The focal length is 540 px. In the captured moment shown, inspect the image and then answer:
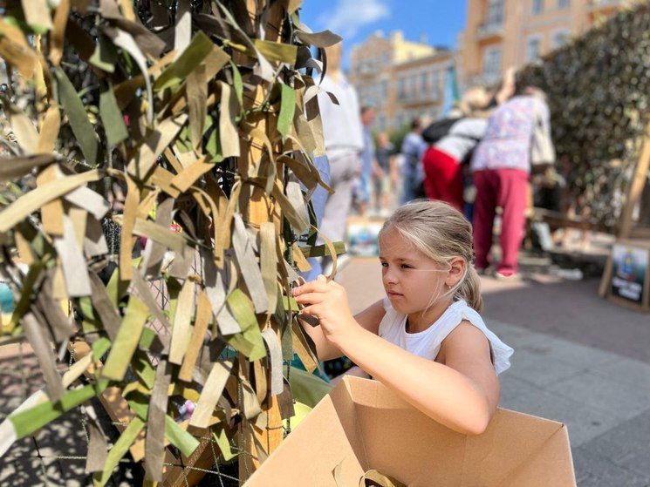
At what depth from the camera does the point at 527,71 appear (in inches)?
280

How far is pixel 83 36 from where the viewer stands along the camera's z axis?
0.81 m

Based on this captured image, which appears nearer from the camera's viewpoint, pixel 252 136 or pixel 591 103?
pixel 252 136

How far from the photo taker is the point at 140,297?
88 centimetres

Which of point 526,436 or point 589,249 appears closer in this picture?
point 526,436

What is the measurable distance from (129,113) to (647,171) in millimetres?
5466

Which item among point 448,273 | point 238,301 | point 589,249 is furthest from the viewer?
point 589,249

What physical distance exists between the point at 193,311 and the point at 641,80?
553cm

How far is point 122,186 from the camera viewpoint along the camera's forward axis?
3.69 ft

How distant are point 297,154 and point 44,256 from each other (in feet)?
1.71

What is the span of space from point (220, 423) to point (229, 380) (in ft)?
0.30

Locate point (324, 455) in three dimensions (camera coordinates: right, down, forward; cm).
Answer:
(0, 44, 111)

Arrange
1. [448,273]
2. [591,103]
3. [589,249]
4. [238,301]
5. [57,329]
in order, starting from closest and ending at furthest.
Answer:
[57,329]
[238,301]
[448,273]
[591,103]
[589,249]

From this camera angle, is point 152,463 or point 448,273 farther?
point 448,273

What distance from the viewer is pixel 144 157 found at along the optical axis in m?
0.86

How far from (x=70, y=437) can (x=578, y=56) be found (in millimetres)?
6243

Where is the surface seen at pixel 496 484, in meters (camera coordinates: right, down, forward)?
(0.36, 0.51, 1.14)

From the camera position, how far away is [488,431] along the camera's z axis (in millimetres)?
1162

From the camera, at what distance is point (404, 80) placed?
5187 centimetres

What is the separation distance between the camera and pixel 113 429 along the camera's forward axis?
6.18ft

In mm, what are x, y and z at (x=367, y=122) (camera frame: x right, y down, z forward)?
(588, -1669, 7367)

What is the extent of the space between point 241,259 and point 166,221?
147 millimetres

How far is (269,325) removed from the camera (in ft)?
3.54
